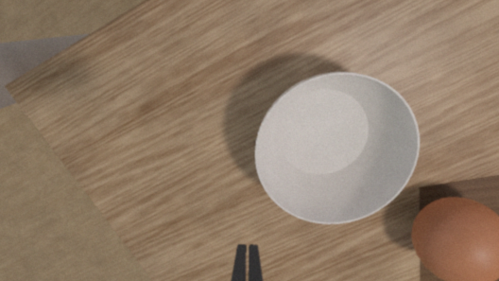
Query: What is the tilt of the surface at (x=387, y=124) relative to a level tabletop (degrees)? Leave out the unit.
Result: 60
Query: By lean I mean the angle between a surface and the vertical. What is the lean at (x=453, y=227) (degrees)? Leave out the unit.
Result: 28
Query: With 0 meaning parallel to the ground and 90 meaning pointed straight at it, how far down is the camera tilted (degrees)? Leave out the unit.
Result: 70
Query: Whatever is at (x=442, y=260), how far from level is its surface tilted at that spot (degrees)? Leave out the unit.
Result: 49
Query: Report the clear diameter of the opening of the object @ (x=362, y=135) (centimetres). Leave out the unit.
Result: 10.8
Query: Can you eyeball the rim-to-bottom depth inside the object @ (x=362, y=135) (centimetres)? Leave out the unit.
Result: 4.3
